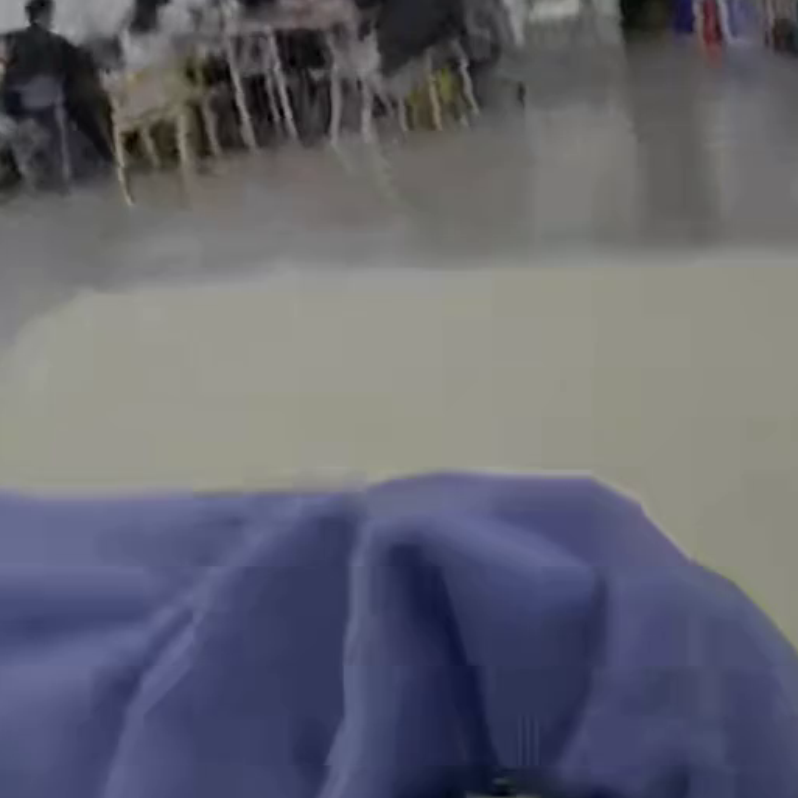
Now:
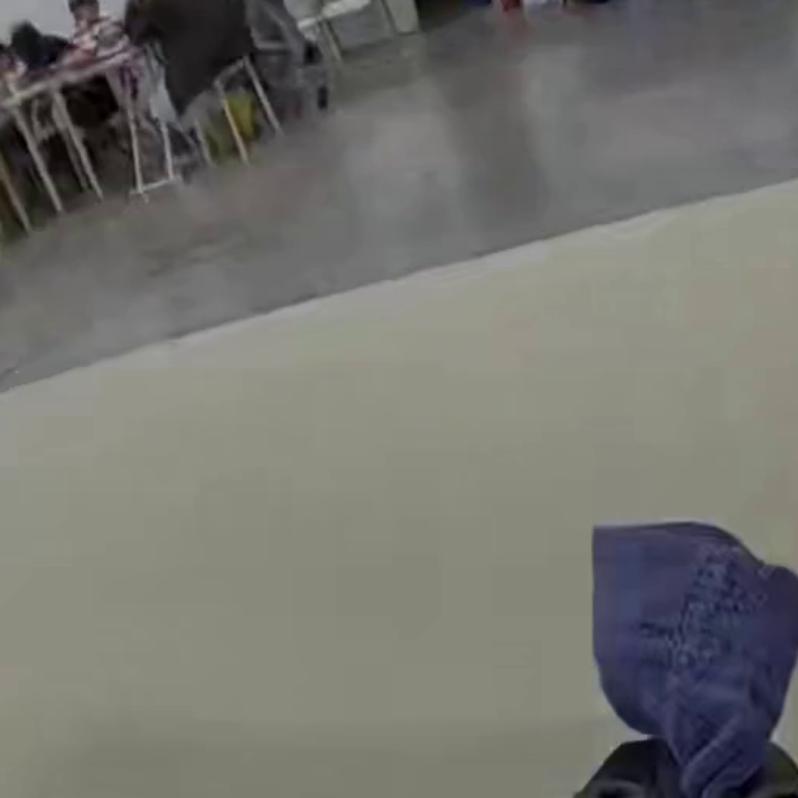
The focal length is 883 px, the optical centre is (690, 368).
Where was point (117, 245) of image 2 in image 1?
[303, 188]
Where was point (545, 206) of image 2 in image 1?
[717, 228]
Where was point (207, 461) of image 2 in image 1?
[446, 365]
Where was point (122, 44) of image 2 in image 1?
[340, 2]
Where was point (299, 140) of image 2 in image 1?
[493, 126]
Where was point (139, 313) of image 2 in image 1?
[322, 251]
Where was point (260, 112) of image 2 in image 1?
[460, 93]
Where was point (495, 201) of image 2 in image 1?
[670, 216]
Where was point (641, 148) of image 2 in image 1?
out of view
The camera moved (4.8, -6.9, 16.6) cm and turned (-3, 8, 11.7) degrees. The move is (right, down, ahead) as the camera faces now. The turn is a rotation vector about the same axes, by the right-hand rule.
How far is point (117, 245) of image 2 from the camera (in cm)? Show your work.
In image 1: (303, 188)
Lens distortion: too large to triangulate
Depth ≈ 339.6 cm
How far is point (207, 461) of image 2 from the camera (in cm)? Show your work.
In image 1: (446, 365)
Lens distortion: too large to triangulate
Depth ≈ 73.5 cm
